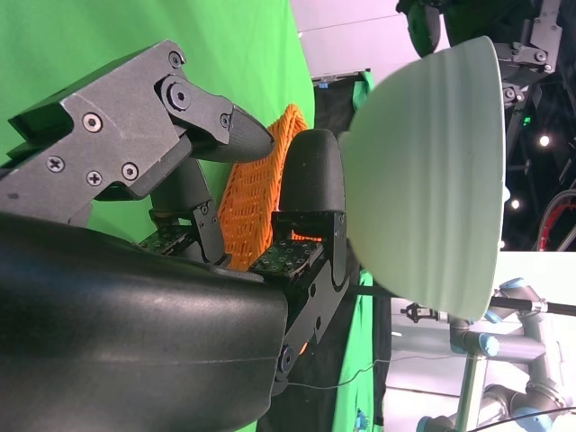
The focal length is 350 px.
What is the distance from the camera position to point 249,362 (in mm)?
91

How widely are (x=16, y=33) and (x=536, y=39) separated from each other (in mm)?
360

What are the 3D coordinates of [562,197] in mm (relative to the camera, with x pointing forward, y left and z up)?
(4612, -3612, 235)

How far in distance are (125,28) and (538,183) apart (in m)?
6.003

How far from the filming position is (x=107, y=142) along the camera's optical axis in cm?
8.2

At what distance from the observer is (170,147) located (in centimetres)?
9.8

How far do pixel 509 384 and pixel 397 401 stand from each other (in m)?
0.497

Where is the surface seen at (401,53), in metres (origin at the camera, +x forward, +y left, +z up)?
(2.464, -0.778, 1.147)

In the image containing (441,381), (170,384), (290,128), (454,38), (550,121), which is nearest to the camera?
(170,384)

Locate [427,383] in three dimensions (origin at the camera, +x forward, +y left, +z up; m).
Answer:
(1.665, -0.648, -0.810)

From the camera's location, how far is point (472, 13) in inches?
12.08

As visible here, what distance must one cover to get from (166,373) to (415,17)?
0.327 metres

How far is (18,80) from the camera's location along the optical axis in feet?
0.662

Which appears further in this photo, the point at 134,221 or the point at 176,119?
the point at 134,221

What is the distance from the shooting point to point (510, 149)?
508.8 centimetres

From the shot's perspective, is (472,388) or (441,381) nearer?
(472,388)

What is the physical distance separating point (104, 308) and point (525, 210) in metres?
6.051

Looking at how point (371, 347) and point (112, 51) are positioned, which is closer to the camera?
point (112, 51)

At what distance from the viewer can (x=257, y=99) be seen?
531 millimetres

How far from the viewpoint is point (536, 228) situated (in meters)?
4.969

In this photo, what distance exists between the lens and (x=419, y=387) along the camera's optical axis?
166.7 cm

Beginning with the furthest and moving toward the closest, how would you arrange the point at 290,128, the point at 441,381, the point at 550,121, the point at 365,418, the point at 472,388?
the point at 550,121
the point at 441,381
the point at 472,388
the point at 365,418
the point at 290,128

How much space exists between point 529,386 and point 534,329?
22.5cm
